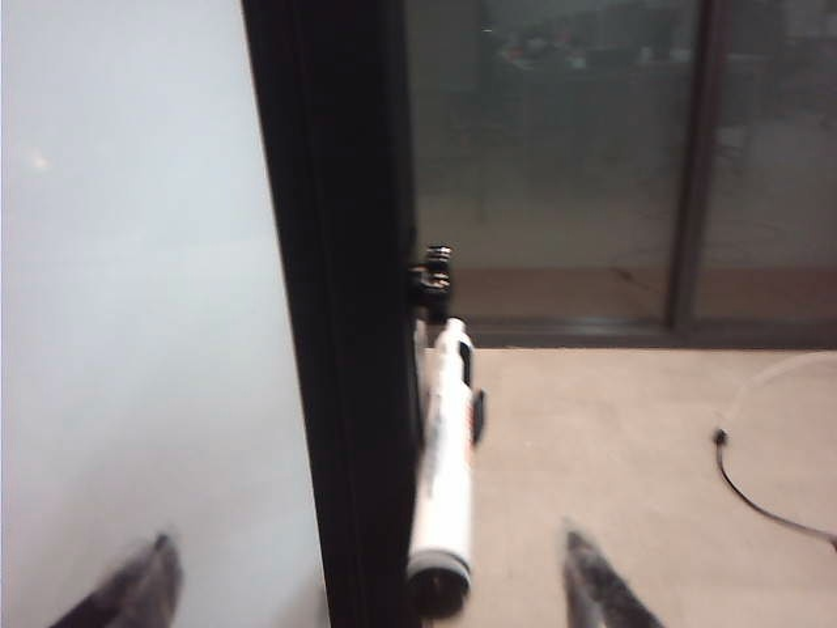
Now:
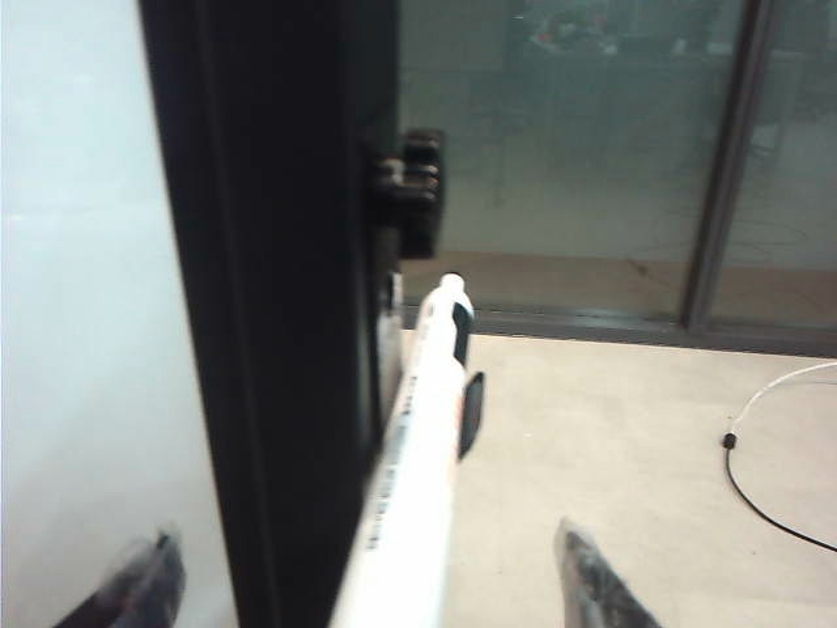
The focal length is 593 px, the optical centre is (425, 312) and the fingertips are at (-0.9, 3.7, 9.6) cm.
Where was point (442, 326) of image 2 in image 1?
[453, 360]
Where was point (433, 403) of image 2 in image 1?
[454, 413]
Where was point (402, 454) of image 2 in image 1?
[438, 446]
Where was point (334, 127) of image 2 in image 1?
[390, 260]
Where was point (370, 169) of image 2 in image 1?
[407, 275]
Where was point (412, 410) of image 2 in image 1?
[440, 418]
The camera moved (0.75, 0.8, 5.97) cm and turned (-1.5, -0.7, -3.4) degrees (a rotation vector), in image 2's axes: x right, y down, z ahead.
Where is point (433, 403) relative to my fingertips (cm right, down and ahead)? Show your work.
Match in image 1: (454, 413)
Lens distortion: small
Without the rotation = (454, 413) rotated by (1.5, 0.7, 3.4) degrees = (456, 399)
Shift in x = 456 - 433 = 23 px
Pixels from centre = 456 - 425 = 31 px
Depth = (focal length * move right - pixels from centre * move ahead) / shift = (593 * 0.75 - 31 * 5.97) / 23 = (444.75 - 185.07) / 23 = 259.68 / 23 = 11.3 cm
Right of the camera = (x - centre x) * depth / focal length = (433 - 425) * 11.3 / 593 = 0.2 cm
Down from the camera = (y - centre y) * depth / focal length = (403 - 312) * 11.3 / 593 = 1.7 cm
From the fingertips = (right, down, depth) - fingertips = (0.2, 1.7, 11.3) - (-0.9, 3.7, 9.6) = (1.1, -2.0, 1.7) cm
Is that point where the fingertips would close? no
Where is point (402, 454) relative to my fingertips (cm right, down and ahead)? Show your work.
Match in image 1: (438, 446)
Lens distortion: small
Without the rotation = (438, 446) rotated by (1.5, 0.7, 3.4) degrees = (438, 431)
Shift in x = 438 - 402 = 36 px
Pixels from centre = 438 - 425 = 13 px
Depth = (focal length * move right - pixels from centre * move ahead) / shift = (593 * 0.75 - 13 * 5.97) / 36 = (444.75 - 77.61) / 36 = 367.14 / 36 = 10.2 cm
Right of the camera = (x - centre x) * depth / focal length = (402 - 425) * 10.2 / 593 = -0.4 cm
Down from the camera = (y - centre y) * depth / focal length = (454 - 312) * 10.2 / 593 = 2.4 cm
From the fingertips = (right, down, depth) - fingertips = (-0.4, 2.4, 10.2) - (-0.9, 3.7, 9.6) = (0.5, -1.3, 0.6) cm
Is that point where the fingertips would close? maybe
